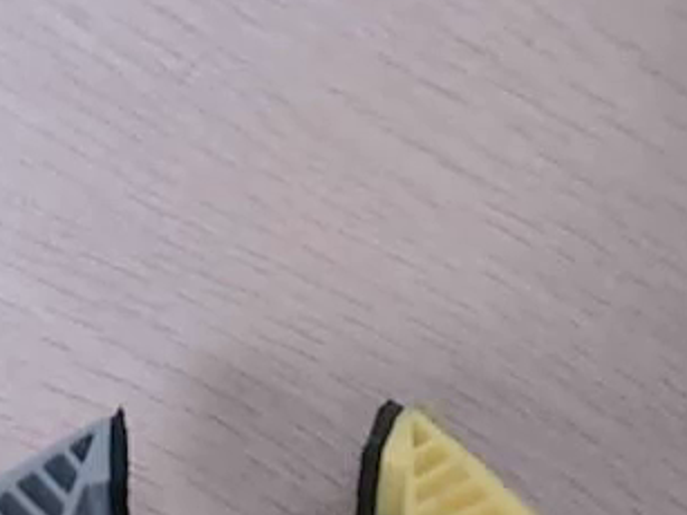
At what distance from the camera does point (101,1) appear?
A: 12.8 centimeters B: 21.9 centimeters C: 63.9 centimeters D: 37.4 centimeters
A: 12.8 centimeters
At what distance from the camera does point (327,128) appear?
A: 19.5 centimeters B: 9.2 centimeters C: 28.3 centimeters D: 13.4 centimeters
D: 13.4 centimeters
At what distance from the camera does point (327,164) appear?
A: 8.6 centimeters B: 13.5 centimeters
B: 13.5 centimeters
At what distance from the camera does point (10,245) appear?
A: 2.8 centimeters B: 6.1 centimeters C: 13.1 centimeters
C: 13.1 centimeters
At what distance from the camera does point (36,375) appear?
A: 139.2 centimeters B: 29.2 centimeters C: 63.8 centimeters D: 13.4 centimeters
D: 13.4 centimeters
